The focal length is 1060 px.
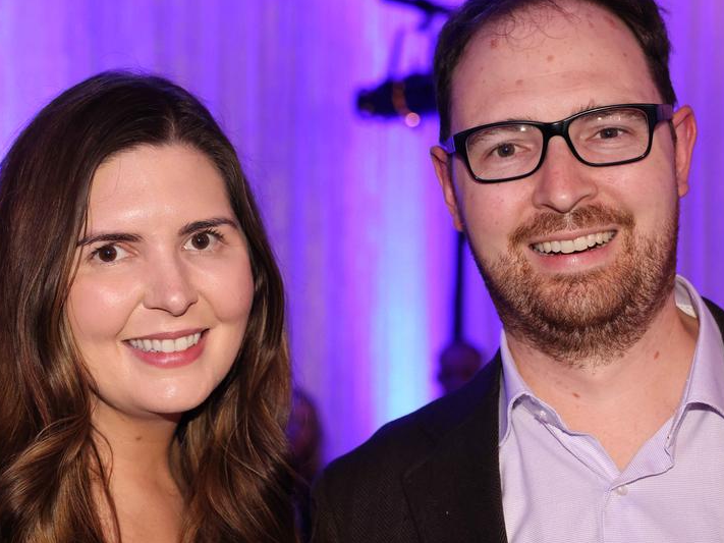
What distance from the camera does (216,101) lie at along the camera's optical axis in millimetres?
6197

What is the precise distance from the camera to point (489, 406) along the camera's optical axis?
2124mm

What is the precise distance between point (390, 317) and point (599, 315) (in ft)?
15.8

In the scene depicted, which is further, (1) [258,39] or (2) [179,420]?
(1) [258,39]

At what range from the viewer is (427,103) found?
5.74 metres

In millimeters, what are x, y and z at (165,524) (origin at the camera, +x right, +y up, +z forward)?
(-402, -517, 2175)

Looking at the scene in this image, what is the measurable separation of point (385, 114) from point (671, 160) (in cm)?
400

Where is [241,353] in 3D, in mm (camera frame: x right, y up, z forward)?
(-267, -181, 2366)

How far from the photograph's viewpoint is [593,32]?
2082 mm

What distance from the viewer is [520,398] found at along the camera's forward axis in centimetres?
210

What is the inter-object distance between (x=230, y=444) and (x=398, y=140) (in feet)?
15.2

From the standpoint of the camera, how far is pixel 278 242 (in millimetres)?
6387

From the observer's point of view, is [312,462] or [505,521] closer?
[505,521]

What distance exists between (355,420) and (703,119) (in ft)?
10.4

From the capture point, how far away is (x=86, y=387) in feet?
6.70

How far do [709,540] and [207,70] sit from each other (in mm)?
4899

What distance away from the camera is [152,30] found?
6.05m

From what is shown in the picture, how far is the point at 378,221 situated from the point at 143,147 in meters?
4.71

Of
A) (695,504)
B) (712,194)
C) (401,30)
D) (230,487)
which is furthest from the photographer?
(712,194)

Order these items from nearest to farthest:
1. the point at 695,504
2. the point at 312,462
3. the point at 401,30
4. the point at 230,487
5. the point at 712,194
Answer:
the point at 695,504 → the point at 230,487 → the point at 312,462 → the point at 401,30 → the point at 712,194

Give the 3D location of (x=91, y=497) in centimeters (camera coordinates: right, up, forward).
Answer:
(-52, -44, 205)

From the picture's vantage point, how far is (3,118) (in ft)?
18.3

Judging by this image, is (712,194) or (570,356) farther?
(712,194)
